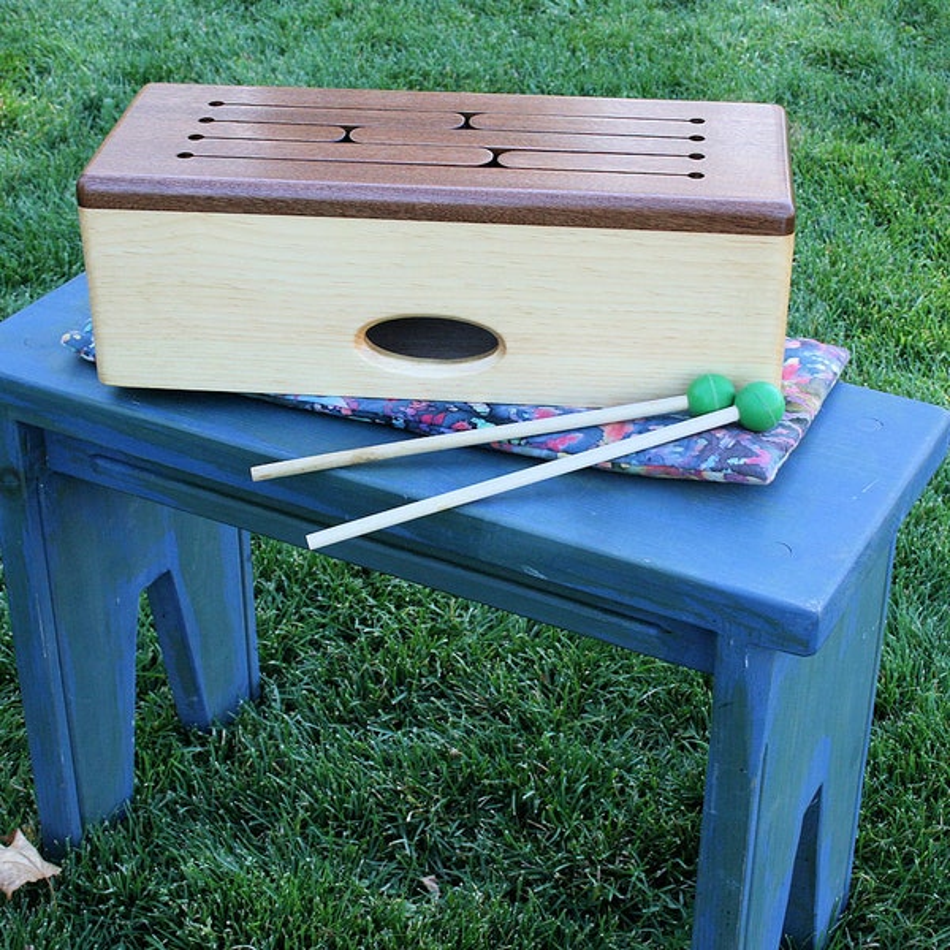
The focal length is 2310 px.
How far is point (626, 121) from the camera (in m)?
1.371
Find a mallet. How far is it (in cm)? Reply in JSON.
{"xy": [711, 415], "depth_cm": 126.2}
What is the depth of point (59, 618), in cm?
153.8
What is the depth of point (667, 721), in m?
1.768
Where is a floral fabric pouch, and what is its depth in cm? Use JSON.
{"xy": [672, 458], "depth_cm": 126.9}
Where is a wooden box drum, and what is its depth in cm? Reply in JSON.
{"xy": [439, 243], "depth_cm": 125.6}
